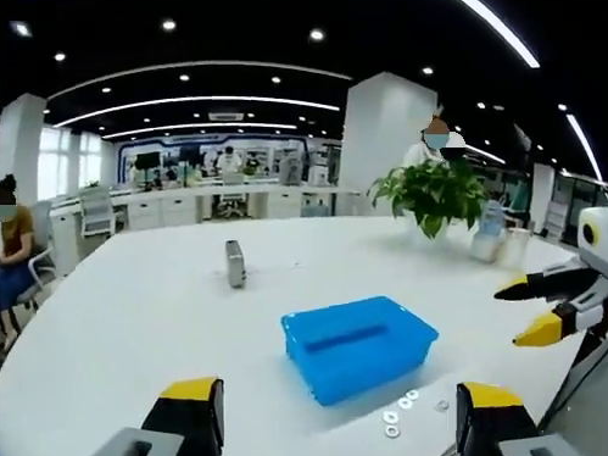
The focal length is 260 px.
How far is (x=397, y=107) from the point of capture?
2838mm

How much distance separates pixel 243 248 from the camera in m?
0.750

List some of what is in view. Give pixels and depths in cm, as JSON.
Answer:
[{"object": "washers", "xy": [402, 406], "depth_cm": 21.0}, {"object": "container", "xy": [360, 346], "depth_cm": 31.8}, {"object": "potted plant", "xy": [433, 193], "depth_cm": 65.6}]

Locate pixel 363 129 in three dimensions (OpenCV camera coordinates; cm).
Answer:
(75.8, -134.1, 323.1)

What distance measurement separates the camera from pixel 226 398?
22.9 cm

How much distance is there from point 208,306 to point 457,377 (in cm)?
40.9

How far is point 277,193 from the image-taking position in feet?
9.130

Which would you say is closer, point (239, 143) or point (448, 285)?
point (448, 285)

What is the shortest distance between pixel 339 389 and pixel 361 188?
326.1 centimetres

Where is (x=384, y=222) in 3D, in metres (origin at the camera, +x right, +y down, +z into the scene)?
(0.394, -0.031, 1.225)

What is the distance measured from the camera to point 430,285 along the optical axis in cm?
51.8

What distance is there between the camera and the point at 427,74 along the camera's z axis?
2.758 meters

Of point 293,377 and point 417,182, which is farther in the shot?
point 417,182

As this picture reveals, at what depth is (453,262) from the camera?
0.675 metres

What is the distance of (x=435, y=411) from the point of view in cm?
19.6

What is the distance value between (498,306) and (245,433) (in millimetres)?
522

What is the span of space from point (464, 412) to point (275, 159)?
18.259 ft
